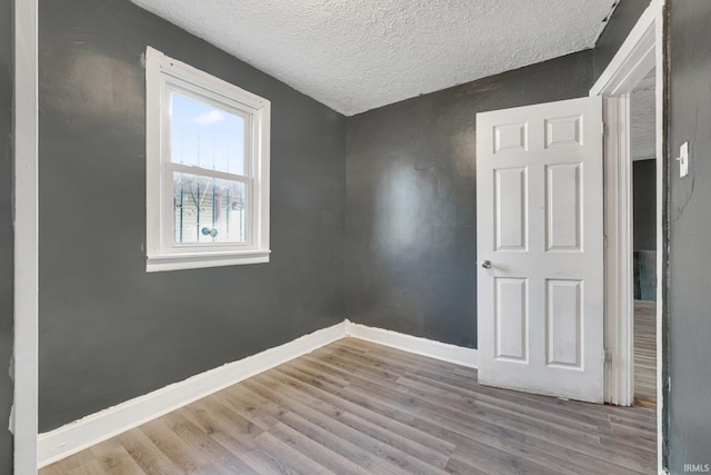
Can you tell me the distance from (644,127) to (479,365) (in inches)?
150

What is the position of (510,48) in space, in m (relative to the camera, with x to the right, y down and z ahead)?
(1.09, -1.33, 2.10)

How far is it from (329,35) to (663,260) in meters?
2.14

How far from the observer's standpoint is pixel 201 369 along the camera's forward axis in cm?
204

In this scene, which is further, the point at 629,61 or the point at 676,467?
the point at 629,61

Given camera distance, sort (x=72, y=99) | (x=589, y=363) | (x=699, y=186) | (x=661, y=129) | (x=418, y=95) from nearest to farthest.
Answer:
(x=699, y=186), (x=661, y=129), (x=72, y=99), (x=589, y=363), (x=418, y=95)

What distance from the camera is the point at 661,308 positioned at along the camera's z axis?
120 cm

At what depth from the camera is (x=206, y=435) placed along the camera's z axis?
5.38 ft

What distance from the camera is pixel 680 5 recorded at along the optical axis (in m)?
1.07

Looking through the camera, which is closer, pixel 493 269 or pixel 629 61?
pixel 629 61

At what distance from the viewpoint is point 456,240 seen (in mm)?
2609

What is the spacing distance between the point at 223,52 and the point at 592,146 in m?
2.59

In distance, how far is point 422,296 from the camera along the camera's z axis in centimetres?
280

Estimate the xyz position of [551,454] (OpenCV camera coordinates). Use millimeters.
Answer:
(973, 1075, 1484)

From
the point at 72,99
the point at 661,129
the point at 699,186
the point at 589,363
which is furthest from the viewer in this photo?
the point at 589,363

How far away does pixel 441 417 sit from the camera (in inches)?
70.6

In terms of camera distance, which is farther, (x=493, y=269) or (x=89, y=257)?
(x=493, y=269)

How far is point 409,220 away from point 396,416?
1.67 m

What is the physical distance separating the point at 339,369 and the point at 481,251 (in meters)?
1.46

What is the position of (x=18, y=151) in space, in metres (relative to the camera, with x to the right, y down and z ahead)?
(-0.81, -0.20, 0.71)

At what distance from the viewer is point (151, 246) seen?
1.80 metres

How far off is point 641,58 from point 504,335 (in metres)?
1.76

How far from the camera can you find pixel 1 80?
69 centimetres
